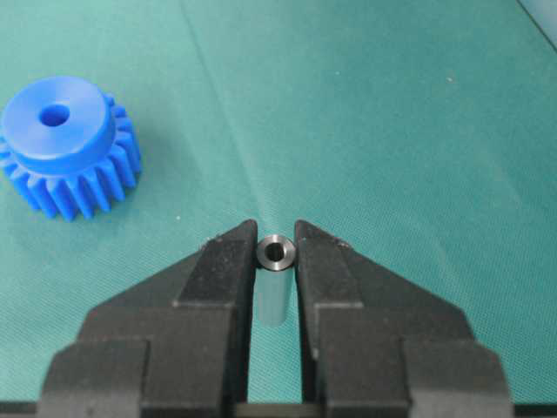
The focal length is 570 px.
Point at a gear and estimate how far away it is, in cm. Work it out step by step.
Location: (70, 157)
Opposite edges: (23, 90), (112, 200)
Apparent size = √((112 − 23)² + (200 − 90)²) = 141 px
True size ≈ 6.6 cm
Distance from the camera = focal length × true size / apparent size = 570 × 6.6 / 141 = 26.7 cm
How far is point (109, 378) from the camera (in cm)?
7.8
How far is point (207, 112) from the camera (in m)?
0.322
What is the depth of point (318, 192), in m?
0.297
